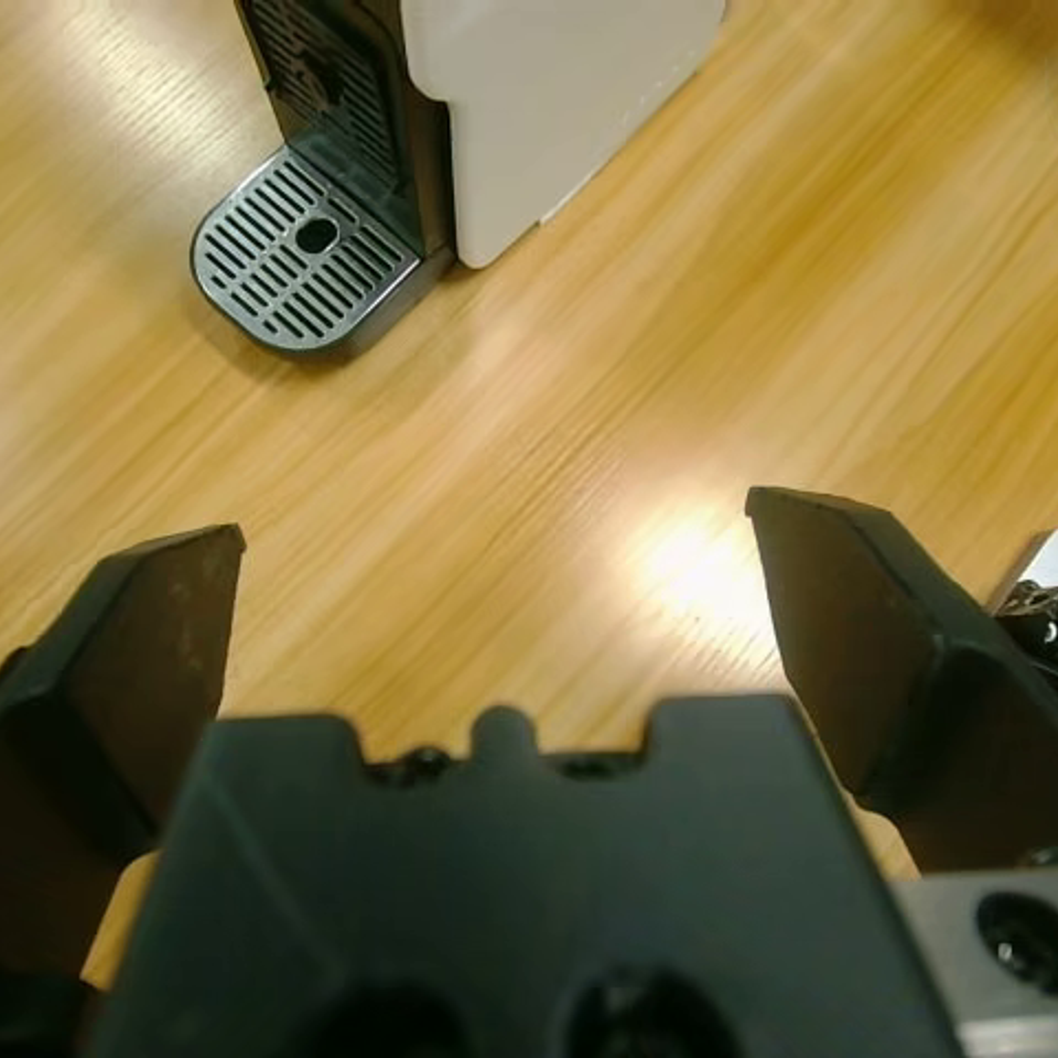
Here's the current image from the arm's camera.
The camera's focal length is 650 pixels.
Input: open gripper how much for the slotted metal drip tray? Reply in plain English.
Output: I'd estimate 81 mm.
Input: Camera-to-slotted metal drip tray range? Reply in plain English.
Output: Around 281 mm.
